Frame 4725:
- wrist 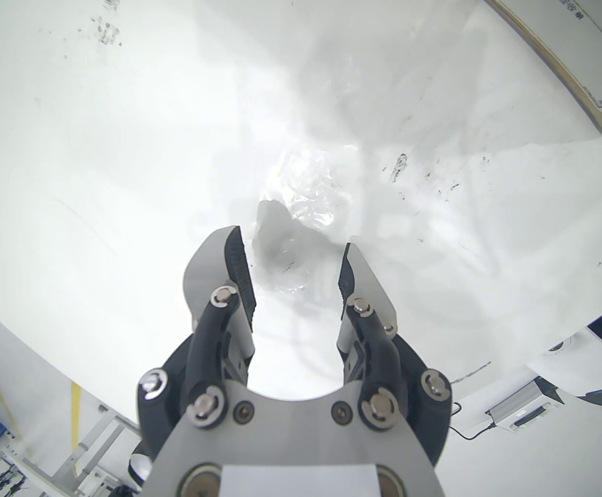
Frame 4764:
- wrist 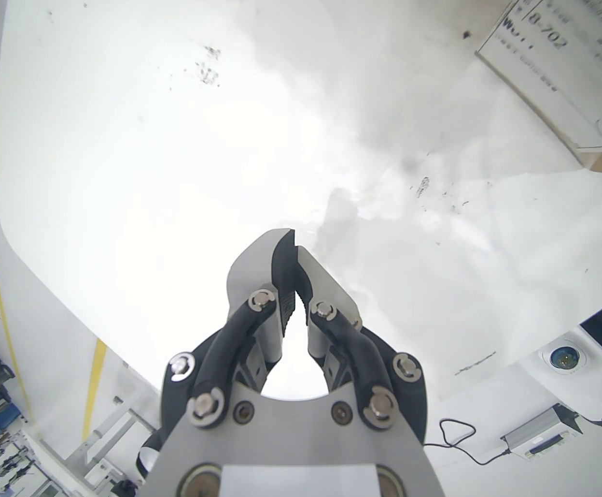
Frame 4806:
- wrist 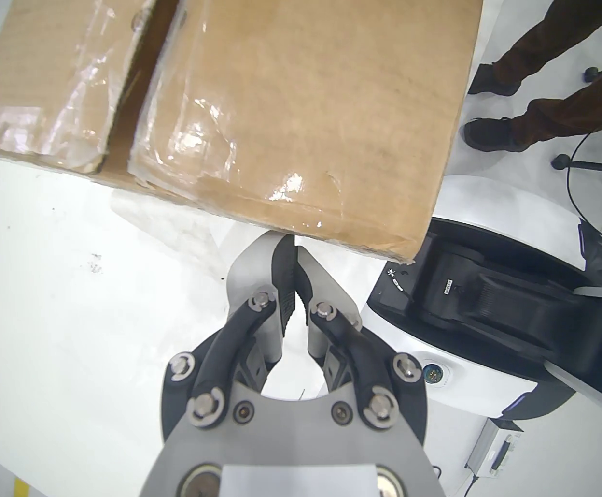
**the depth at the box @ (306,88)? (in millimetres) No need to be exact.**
90

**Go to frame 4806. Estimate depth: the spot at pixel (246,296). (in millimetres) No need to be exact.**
91

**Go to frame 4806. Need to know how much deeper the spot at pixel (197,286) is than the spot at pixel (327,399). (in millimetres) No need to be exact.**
207

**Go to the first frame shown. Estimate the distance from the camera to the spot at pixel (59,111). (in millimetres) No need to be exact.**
126

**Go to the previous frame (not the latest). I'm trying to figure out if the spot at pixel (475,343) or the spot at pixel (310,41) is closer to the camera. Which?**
spot at pixel (310,41)

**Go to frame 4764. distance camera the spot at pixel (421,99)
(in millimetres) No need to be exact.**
130

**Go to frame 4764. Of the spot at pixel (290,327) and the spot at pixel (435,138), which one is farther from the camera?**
spot at pixel (290,327)

